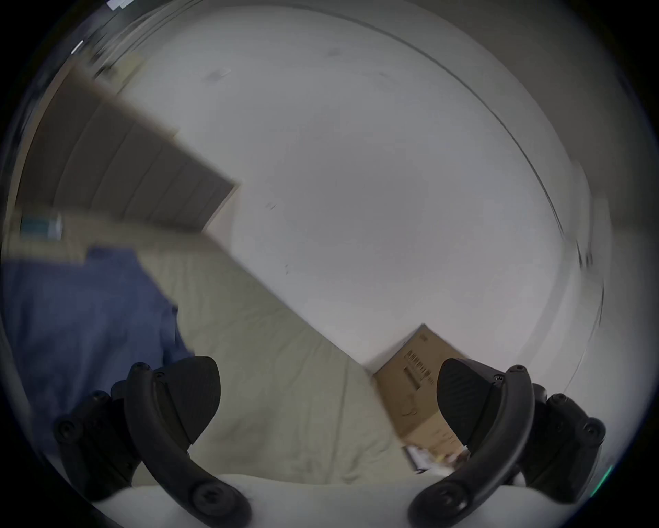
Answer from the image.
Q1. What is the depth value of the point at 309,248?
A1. 114.7 cm

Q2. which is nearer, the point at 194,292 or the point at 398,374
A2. the point at 194,292

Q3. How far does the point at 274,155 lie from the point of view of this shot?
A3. 109.7 cm

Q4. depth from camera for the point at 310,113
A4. 108.5 cm

